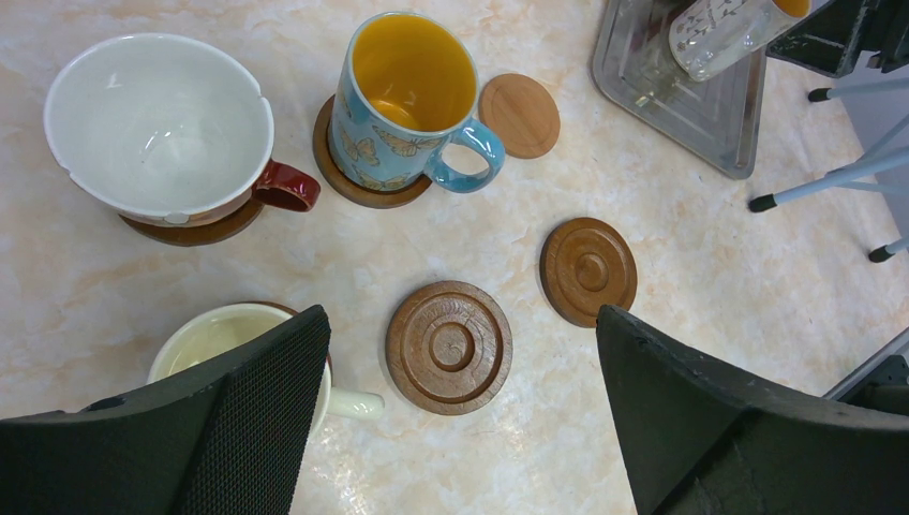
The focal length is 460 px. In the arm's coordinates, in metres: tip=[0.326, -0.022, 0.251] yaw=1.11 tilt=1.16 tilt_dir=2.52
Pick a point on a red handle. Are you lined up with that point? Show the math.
Red handle: at (285, 188)
Where the gripper would land, going straight down: (357, 356)
Offset right in the image ≈ -0.062 m
Offset up in the image ≈ 0.096 m
Image right, in the arm's axes = (cos(yaw), sin(yaw)) = (cos(1.11), sin(1.11)) = (0.445, 0.896)
Image up, in the arm's axes = (-sin(yaw), cos(yaw)) = (-0.896, 0.445)
Move = offset right × image right + offset up × image up = -0.062 × (0.445, 0.896) + 0.096 × (-0.896, 0.445) = (-0.114, -0.013) m
Goal = tip + move = (0.326, -0.022) + (-0.114, -0.013) = (0.212, -0.035) m
Length of the move = √((-0.114)² + (-0.013)²) = 0.115 m
Lined up (within 0.02 m)? 0.115 ≥ 0.02, so no
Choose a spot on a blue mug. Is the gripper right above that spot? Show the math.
Blue mug: at (408, 91)
Where the gripper would land, going straight down: (357, 356)
Offset right in the image ≈ 0.020 m
Offset up in the image ≈ 0.203 m
Image right, in the arm's axes = (cos(yaw), sin(yaw)) = (cos(1.11), sin(1.11)) = (0.445, 0.896)
Image up, in the arm's axes = (-sin(yaw), cos(yaw)) = (-0.896, 0.445)
Move = offset right × image right + offset up × image up = 0.020 × (0.445, 0.896) + 0.203 × (-0.896, 0.445) = (-0.173, 0.108) m
Goal = tip + move = (0.326, -0.022) + (-0.173, 0.108) = (0.153, 0.086) m
Length of the move = √((-0.173)² + 0.108²) = 0.204 m
Lined up (within 0.02 m)? 0.204 ≥ 0.02, so no
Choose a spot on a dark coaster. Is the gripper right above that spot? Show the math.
Dark coaster: at (449, 332)
Where the gripper would land, going straight down: (357, 356)
Offset right in the image ≈ 0.074 m
Offset up in the image ≈ 0.021 m
Image right, in the arm's axes = (cos(yaw), sin(yaw)) = (cos(1.11), sin(1.11)) = (0.445, 0.896)
Image up, in the arm's axes = (-sin(yaw), cos(yaw)) = (-0.896, 0.445)
Move = offset right × image right + offset up × image up = 0.074 × (0.445, 0.896) + 0.021 × (-0.896, 0.445) = (0.014, 0.076) m
Goal = tip + move = (0.326, -0.022) + (0.014, 0.076) = (0.340, 0.054) m
Length of the move = √(0.014² + 0.076²) = 0.077 m
Lined up (within 0.02 m)? 0.077 ≥ 0.02, so no
